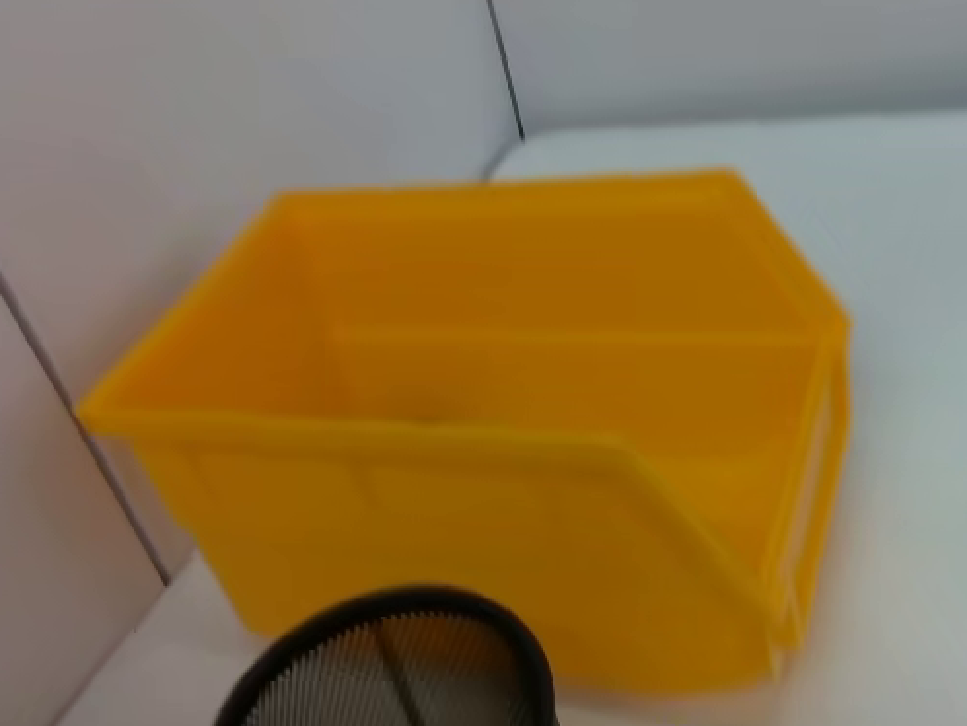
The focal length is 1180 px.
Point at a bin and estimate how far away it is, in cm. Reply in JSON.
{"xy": [557, 399], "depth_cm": 45.0}
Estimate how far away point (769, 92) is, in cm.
66.5
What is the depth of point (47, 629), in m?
0.42
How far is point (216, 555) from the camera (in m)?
0.40
